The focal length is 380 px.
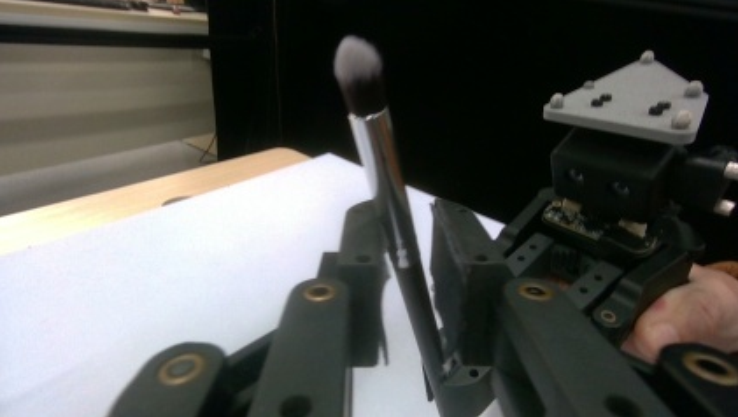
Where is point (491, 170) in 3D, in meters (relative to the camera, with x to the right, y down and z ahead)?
(0.316, -0.097, 0.978)

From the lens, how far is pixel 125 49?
4.428ft

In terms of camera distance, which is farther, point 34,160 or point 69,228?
point 34,160

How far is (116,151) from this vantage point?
145.5 cm

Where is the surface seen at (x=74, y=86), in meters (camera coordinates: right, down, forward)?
(-0.980, -0.405, 1.259)

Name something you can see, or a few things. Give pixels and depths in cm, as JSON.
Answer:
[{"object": "brush", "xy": [384, 174], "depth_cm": 7.9}]

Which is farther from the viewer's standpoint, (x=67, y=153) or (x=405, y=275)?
(x=67, y=153)

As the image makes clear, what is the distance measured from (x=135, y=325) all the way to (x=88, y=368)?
0.039m

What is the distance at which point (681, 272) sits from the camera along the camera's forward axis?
15.6 centimetres

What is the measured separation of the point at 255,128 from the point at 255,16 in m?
0.387

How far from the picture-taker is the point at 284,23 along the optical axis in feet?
4.290

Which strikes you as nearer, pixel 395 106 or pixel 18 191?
pixel 395 106

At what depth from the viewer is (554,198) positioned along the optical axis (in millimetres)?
196

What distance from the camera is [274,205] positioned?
45.3cm

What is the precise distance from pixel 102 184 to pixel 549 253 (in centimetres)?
188.3

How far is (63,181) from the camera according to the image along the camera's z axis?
5.138 ft

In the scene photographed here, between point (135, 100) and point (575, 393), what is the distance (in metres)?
1.729

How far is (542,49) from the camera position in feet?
2.699
